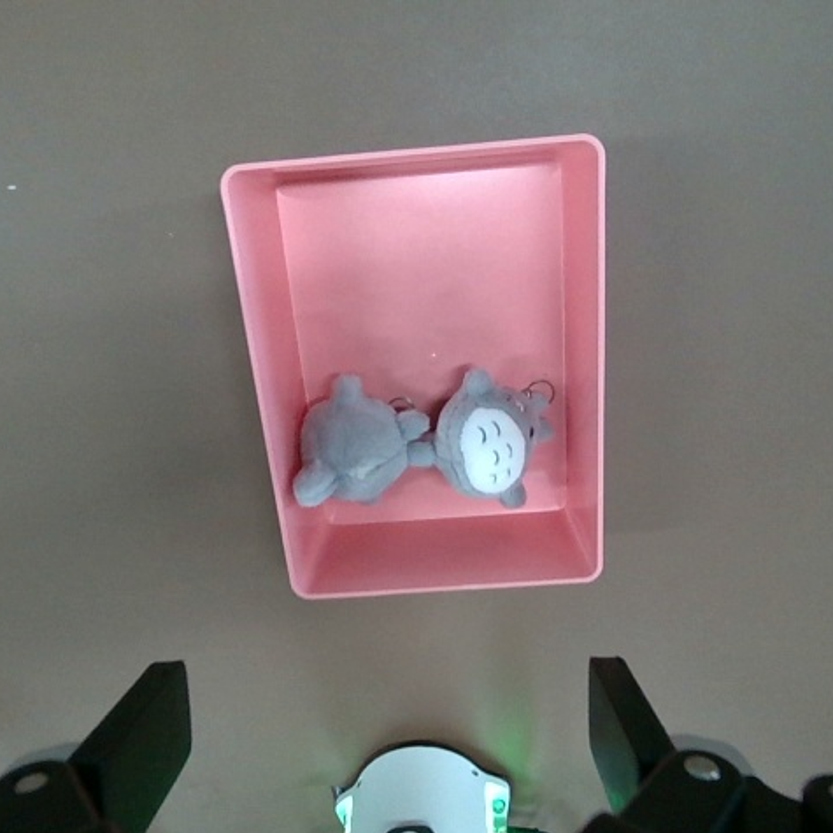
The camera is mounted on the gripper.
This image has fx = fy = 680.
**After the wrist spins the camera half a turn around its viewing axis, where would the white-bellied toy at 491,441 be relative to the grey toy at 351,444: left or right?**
Left

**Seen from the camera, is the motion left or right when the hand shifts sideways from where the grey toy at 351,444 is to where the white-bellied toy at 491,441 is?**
Right

